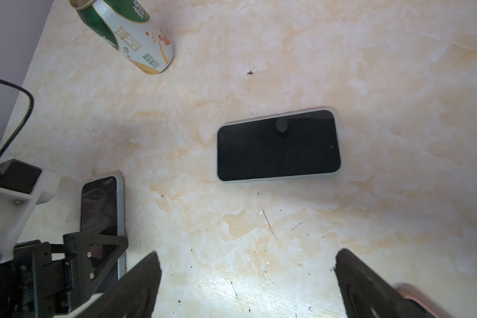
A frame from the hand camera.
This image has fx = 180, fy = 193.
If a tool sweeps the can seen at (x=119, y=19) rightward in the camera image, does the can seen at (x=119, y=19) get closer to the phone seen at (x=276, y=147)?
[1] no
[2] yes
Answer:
[2] yes
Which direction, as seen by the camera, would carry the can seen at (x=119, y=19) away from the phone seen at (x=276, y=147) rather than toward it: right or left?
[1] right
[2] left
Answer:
[2] left
